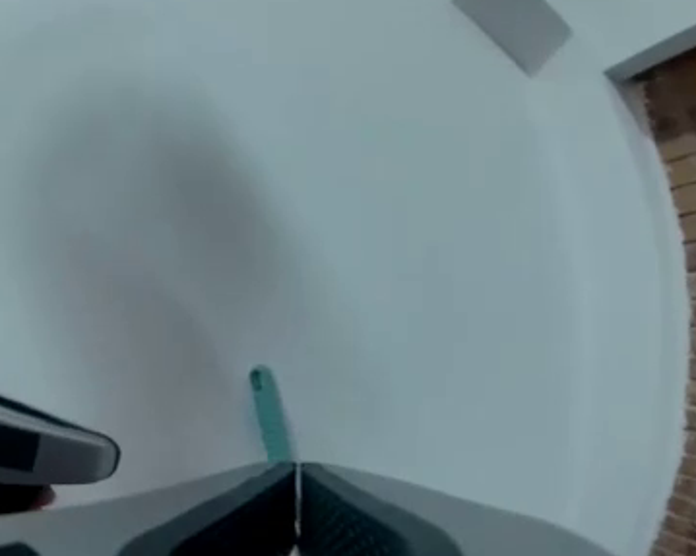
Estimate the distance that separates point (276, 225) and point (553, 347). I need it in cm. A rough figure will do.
50 centimetres

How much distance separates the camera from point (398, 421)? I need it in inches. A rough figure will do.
13 inches

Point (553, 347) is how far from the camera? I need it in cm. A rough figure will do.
47 centimetres

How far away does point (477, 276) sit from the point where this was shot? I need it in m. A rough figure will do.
0.40 metres

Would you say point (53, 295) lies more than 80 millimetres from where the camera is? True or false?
true

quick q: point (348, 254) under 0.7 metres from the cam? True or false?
true

